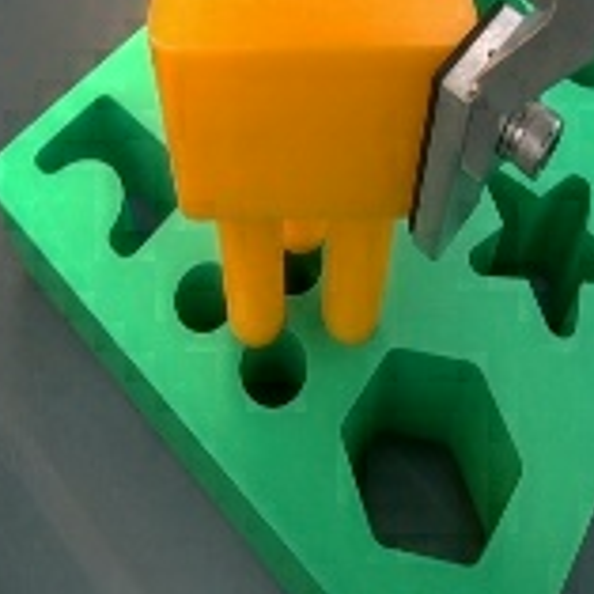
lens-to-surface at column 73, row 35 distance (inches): 13
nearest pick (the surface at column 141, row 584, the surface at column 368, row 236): surface at column 368, row 236
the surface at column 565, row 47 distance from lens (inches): 4
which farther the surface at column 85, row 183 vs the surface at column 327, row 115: surface at column 85, row 183
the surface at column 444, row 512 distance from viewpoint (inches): 9
